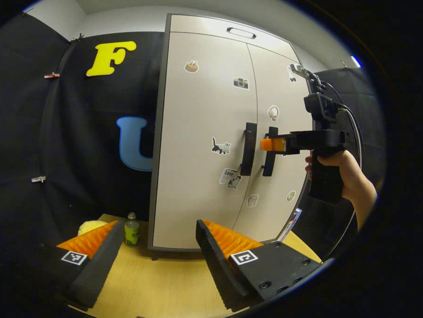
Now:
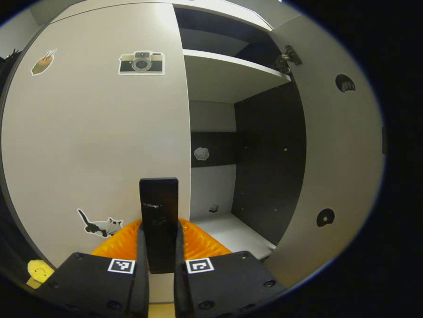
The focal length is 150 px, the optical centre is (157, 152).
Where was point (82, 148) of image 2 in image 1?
[221, 111]
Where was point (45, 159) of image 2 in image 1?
[201, 113]
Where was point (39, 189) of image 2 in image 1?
[192, 128]
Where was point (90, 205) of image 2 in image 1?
[220, 136]
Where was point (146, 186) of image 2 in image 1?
[249, 126]
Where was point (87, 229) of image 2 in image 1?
[213, 150]
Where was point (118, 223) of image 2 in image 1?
[229, 146]
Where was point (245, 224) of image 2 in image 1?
hidden
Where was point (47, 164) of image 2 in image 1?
[202, 116]
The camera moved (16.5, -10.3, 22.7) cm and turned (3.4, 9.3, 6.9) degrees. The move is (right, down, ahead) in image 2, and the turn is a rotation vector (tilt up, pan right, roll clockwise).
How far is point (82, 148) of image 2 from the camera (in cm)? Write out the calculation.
Match in image 1: (221, 111)
Lens distortion: too large to triangulate
Depth by eye ≈ 13.8 cm
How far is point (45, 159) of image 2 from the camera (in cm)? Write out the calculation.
Match in image 1: (201, 113)
Lens distortion: too large to triangulate
Depth by eye ≈ 13.6 cm
